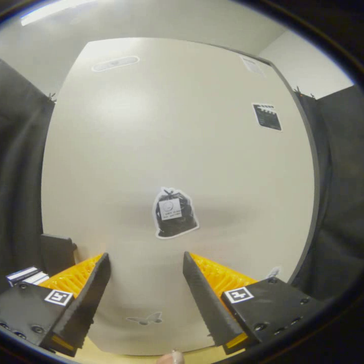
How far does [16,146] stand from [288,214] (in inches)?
38.44

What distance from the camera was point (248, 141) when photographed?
0.17m

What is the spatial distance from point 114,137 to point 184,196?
96 mm

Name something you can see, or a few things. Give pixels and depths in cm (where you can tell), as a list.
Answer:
- black bag-shaped sticker (174, 212)
- dark box (56, 253)
- small butterfly sticker (145, 321)
- tall off-white cabinet door (176, 152): 15.5 cm

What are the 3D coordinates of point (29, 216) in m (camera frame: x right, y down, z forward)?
(-0.614, 0.161, 0.450)

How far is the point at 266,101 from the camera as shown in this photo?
0.585ft

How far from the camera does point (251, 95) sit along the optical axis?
176 millimetres

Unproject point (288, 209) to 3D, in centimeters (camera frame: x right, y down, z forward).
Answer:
(12.6, 3.3, 16.0)

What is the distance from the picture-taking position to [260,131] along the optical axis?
0.554 ft

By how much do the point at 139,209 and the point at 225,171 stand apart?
91mm

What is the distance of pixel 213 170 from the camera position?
0.16 metres

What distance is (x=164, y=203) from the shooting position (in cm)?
14.7

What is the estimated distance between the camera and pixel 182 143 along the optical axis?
0.16 metres

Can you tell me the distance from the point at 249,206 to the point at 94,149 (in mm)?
168

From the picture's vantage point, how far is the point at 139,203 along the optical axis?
0.474ft
